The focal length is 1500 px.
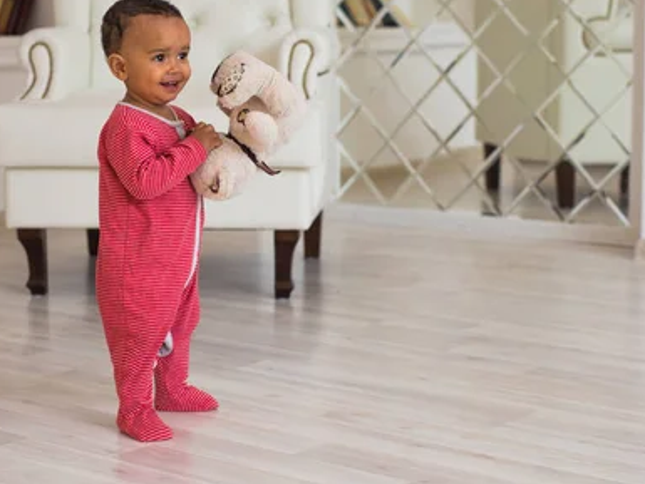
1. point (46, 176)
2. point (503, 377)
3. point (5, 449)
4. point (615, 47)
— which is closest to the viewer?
point (5, 449)

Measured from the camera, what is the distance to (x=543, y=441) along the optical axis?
7.03 ft

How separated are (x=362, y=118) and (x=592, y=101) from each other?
702 millimetres

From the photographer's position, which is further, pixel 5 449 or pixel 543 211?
pixel 543 211

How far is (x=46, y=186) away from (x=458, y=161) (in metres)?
1.40

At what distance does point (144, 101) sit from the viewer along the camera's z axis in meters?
2.16

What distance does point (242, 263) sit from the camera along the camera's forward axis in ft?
12.0

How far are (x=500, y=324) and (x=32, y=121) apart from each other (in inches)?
41.7

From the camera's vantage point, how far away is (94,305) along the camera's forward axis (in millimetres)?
3174

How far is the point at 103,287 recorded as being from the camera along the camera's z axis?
218 centimetres

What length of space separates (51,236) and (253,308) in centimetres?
120

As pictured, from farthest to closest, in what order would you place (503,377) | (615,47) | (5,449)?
(615,47) → (503,377) → (5,449)

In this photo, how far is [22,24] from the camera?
4.53 metres

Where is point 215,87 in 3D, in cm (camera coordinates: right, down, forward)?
(-15, -22, 215)

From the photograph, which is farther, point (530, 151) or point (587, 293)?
point (530, 151)

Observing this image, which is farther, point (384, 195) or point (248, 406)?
point (384, 195)

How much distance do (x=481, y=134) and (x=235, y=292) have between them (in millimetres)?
1179

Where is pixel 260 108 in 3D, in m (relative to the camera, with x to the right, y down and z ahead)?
(-0.09, -0.19, 2.18)

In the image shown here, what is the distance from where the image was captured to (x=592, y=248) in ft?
12.7

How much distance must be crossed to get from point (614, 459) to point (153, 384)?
0.70 m

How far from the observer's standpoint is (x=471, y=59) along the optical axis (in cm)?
421

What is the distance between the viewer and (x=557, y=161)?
411 cm

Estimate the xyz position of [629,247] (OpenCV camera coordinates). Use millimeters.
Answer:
(784, 13, 3866)
